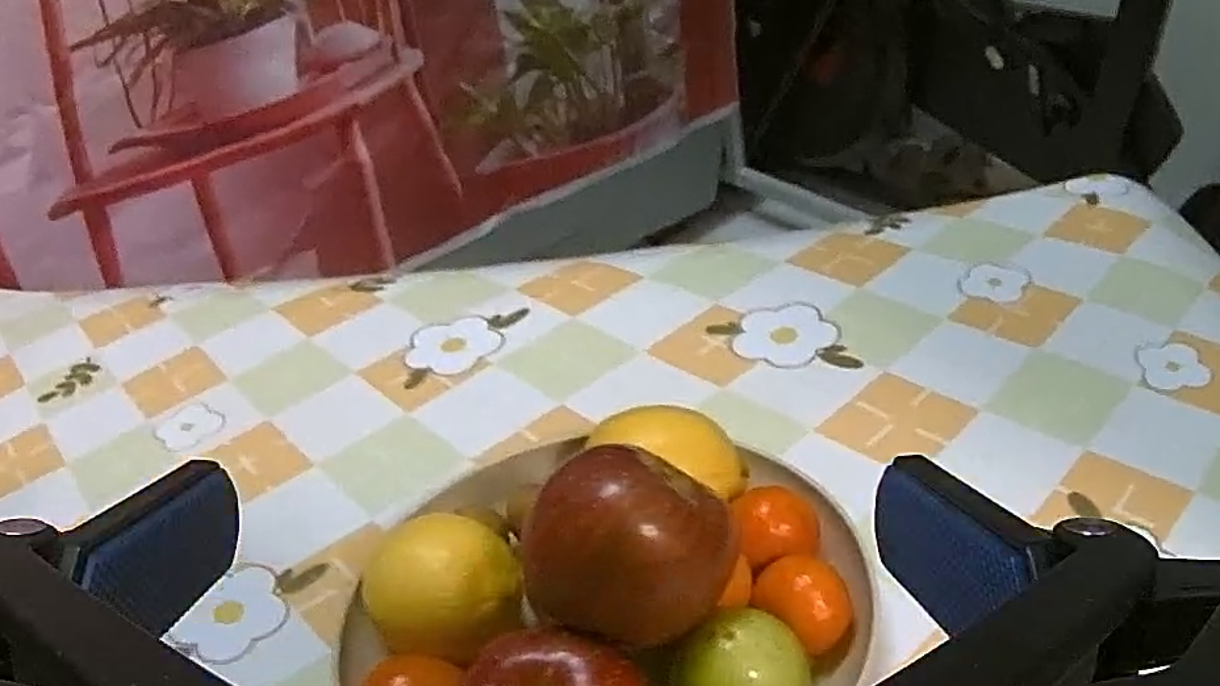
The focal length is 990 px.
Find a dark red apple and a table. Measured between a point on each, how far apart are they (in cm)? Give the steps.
Dark red apple: at (631, 544), depth ≈ 26.9 cm
Table: at (994, 368), depth ≈ 43.4 cm
Offset across the image ≈ 18.9 cm
Depth offset = 43.4 − 26.9 = 16.5 cm
Straight-line distance = √(offset across the image² + depth offset²) = √(18.9² + 16.5²) = 25.1 cm
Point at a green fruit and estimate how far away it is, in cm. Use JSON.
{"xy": [740, 669], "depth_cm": 27.2}
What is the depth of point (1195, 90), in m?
1.200
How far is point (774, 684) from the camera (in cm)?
27.1
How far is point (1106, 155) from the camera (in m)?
1.094
